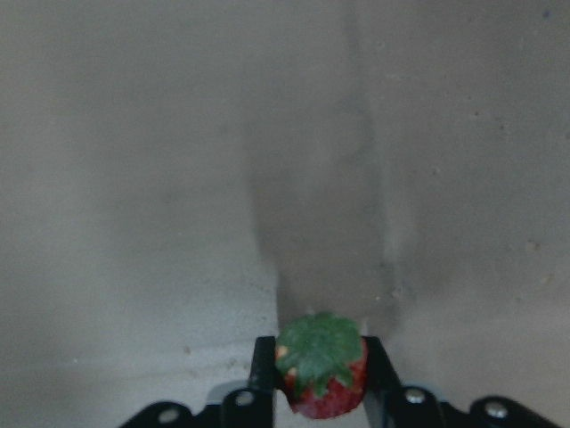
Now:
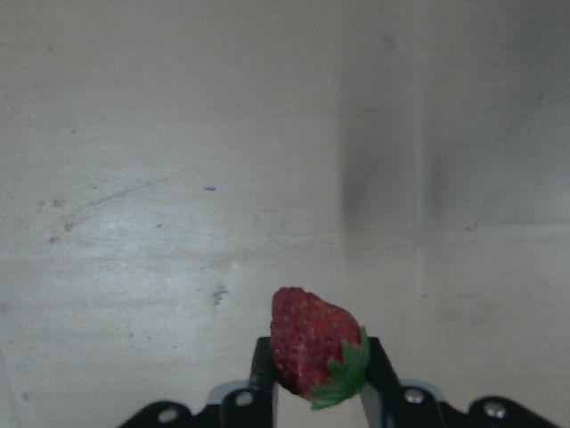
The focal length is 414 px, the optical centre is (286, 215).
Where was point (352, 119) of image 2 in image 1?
out of view
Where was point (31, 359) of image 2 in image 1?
out of view
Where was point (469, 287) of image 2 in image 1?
out of view
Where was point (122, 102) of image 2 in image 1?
out of view
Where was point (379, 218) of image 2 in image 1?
out of view
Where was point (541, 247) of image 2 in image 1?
out of view
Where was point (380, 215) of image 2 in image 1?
out of view
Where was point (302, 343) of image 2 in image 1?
moved
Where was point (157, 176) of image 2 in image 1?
out of view
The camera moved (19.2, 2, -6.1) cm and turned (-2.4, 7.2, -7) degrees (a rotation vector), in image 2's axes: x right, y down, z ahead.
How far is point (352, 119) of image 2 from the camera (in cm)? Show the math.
Match in image 1: out of view, so can't triangulate
Estimated depth: about 20.9 cm
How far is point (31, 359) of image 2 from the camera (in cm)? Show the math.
Match in image 1: out of view, so can't triangulate
Estimated depth: about 24.2 cm
